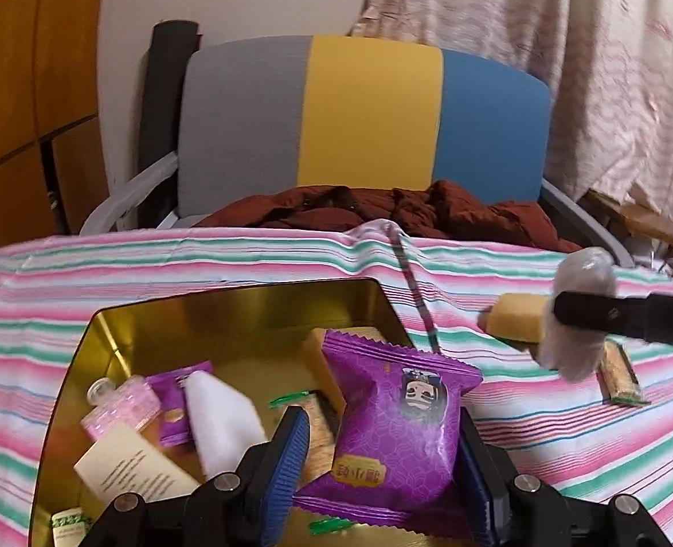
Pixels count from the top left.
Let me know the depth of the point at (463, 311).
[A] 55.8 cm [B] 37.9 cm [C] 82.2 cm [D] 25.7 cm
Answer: B
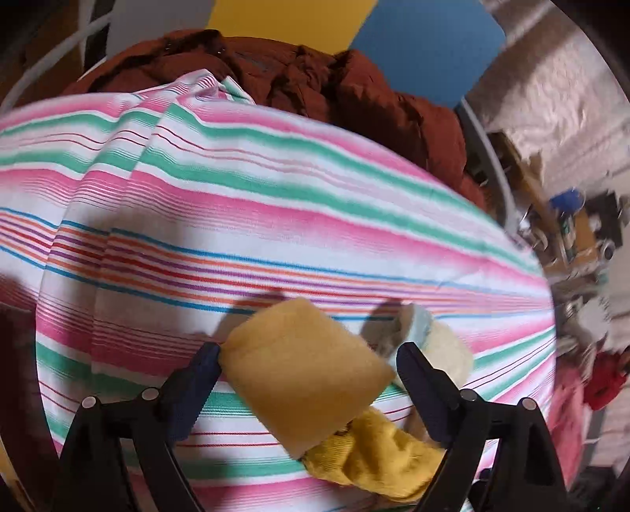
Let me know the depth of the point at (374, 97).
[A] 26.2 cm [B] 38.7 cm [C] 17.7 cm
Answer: A
